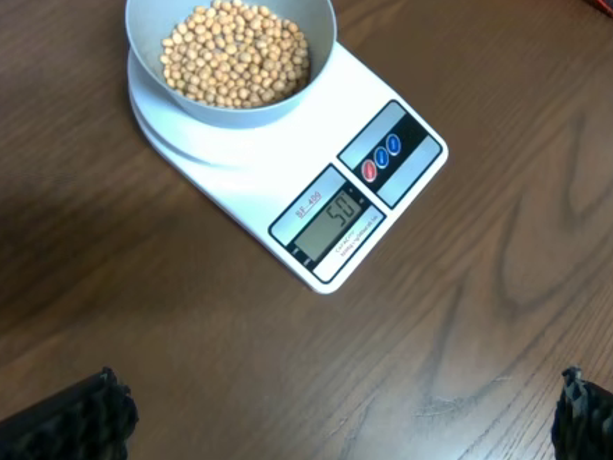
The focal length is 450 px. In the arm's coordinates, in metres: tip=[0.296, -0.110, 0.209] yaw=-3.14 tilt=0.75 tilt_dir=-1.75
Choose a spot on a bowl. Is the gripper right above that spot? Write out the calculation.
Bowl: pixel (311, 17)
Going straight down, the gripper lands at: (290, 383)
Offset right in the image ≈ -0.002 m
Offset up in the image ≈ 0.230 m
Image right, in the arm's axes = (cos(yaw), sin(yaw)) = (cos(-3.14), sin(-3.14)) = (-1.000, -0.002)
Image up, in the arm's axes = (-sin(yaw), cos(yaw)) = (0.002, -1.000)
Move = offset right × image right + offset up × image up = -0.002 × (-1.000, -0.002) + 0.230 × (0.002, -1.000) = (0.002, -0.230) m
Target = tip + move = (0.296, -0.110) + (0.002, -0.230) = (0.298, -0.340) m
Distance to move = √(0.002² + (-0.230)²) = 0.230 m
Lined up (within 0.02 m)? 0.230 ≥ 0.02, so no
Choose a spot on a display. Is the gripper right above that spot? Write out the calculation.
Display: pixel (336, 216)
Going straight down, the gripper lands at: (290, 383)
Offset right in the image ≈ 0.025 m
Offset up in the image ≈ 0.111 m
Image right, in the arm's axes = (cos(yaw), sin(yaw)) = (cos(-3.14), sin(-3.14)) = (-1.000, -0.002)
Image up, in the arm's axes = (-sin(yaw), cos(yaw)) = (0.002, -1.000)
Move = offset right × image right + offset up × image up = 0.025 × (-1.000, -0.002) + 0.111 × (0.002, -1.000) = (-0.025, -0.111) m
Target = tip + move = (0.296, -0.110) + (-0.025, -0.111) = (0.271, -0.221) m
Distance to move = √((-0.025)² + (-0.111)²) = 0.114 m
Lined up (within 0.02 m)? 0.114 ≥ 0.02, so no
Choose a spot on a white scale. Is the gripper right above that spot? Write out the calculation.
White scale: pixel (314, 177)
Going straight down, the gripper lands at: (290, 383)
Offset right in the image ≈ 0.008 m
Offset up in the image ≈ 0.137 m
Image right, in the arm's axes = (cos(yaw), sin(yaw)) = (cos(-3.14), sin(-3.14)) = (-1.000, -0.002)
Image up, in the arm's axes = (-sin(yaw), cos(yaw)) = (0.002, -1.000)
Move = offset right × image right + offset up × image up = 0.008 × (-1.000, -0.002) + 0.137 × (0.002, -1.000) = (-0.008, -0.137) m
Target = tip + move = (0.296, -0.110) + (-0.008, -0.137) = (0.288, -0.247) m
Distance to move = √((-0.008)² + (-0.137)²) = 0.137 m
Lined up (within 0.02 m)? 0.137 ≥ 0.02, so no
